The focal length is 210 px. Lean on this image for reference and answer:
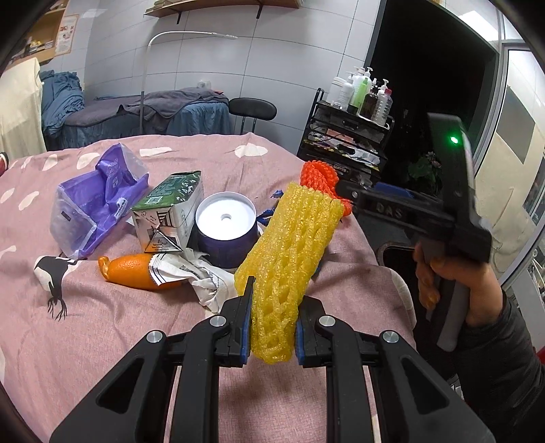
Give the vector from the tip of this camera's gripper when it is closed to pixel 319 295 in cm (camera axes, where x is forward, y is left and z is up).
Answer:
(5.0, -4.1, -2.6)

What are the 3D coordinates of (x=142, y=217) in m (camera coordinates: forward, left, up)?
(0.151, 0.110, 0.009)

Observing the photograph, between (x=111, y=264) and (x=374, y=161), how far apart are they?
0.84 m

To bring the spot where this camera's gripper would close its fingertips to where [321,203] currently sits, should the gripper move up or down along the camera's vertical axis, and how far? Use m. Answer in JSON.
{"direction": "up", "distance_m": 0.048}

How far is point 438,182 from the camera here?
1713 millimetres

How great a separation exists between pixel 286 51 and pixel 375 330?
1460 mm

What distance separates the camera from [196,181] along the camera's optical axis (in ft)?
0.73

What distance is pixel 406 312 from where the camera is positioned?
0.607 feet

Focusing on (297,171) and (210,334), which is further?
(297,171)

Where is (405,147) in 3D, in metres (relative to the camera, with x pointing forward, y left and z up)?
(2.199, -1.724, 1.067)

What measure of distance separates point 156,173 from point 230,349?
31.1cm

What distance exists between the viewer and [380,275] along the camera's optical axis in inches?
7.68

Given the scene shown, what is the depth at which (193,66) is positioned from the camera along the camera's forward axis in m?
1.13

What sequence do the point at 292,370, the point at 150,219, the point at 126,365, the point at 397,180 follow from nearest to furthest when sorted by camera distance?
1. the point at 126,365
2. the point at 292,370
3. the point at 150,219
4. the point at 397,180

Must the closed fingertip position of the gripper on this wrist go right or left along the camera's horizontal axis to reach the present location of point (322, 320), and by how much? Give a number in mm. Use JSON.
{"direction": "right", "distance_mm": 20}

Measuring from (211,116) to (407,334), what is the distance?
118.1cm

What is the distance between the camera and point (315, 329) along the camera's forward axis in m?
0.08

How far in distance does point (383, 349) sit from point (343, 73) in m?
1.41

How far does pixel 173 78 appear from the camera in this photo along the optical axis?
3.969ft

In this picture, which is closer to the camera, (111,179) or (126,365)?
(126,365)

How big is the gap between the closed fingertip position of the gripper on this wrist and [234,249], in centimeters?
8.7

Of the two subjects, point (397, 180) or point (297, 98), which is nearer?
point (297, 98)

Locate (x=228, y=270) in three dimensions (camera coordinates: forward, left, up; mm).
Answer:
(229, 51, -47)

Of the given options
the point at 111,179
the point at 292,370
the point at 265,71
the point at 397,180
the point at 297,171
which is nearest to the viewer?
the point at 292,370

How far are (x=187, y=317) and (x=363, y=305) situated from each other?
6.13 inches

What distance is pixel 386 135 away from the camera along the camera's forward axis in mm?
739

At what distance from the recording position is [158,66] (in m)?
1.15
